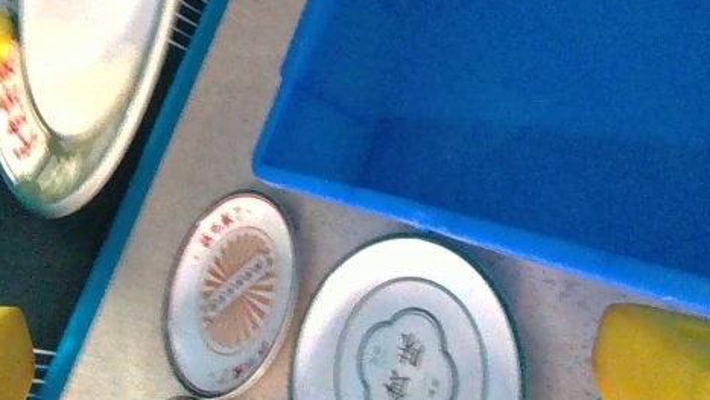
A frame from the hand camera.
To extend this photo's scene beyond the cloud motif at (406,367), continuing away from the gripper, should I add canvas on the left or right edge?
right
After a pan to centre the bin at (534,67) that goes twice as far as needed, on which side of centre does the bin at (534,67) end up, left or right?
left
